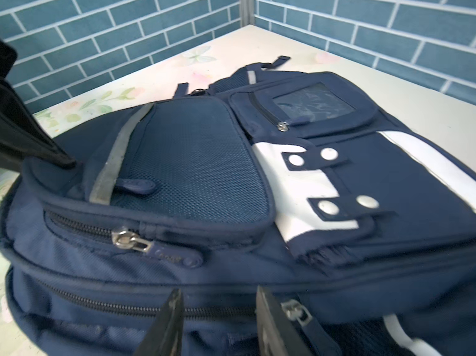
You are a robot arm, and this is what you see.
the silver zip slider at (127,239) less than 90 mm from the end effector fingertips yes
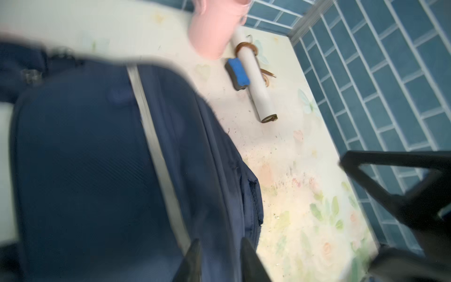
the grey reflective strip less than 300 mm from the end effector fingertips yes
